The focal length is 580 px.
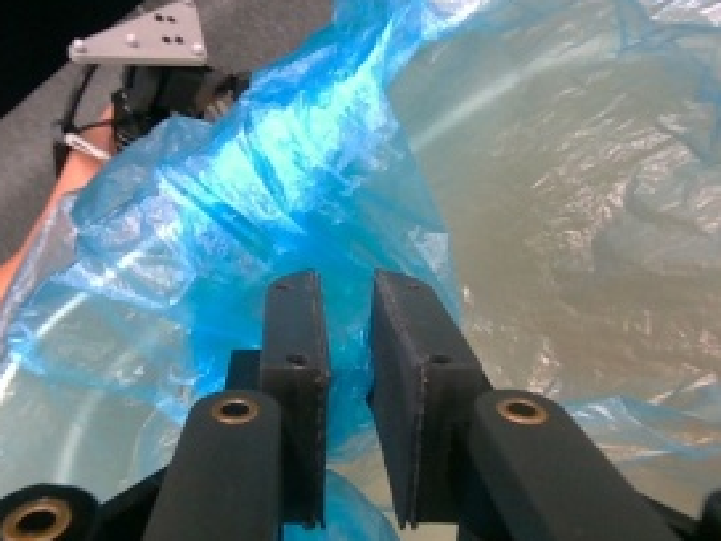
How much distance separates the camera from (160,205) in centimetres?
9.4

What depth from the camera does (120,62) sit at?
0.293 metres

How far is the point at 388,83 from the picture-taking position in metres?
0.091

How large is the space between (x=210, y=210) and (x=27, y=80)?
1.577 metres

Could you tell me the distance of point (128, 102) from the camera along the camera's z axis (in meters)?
0.330

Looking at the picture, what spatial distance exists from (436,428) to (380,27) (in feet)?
0.201

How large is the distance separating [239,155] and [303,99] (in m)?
0.014

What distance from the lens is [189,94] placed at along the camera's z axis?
0.347m

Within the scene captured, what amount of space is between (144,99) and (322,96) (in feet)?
0.885

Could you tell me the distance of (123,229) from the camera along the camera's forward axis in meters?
0.096

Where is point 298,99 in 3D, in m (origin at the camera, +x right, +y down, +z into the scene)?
(-0.010, -0.027, 0.093)

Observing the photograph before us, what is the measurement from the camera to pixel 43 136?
1355 millimetres

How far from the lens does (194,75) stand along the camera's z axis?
0.341 meters

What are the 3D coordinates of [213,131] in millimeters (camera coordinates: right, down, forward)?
(-27, -25, 102)

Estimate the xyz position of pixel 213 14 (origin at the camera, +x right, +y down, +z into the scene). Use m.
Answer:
(-0.370, -0.641, 1.417)

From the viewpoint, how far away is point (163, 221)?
0.310 ft
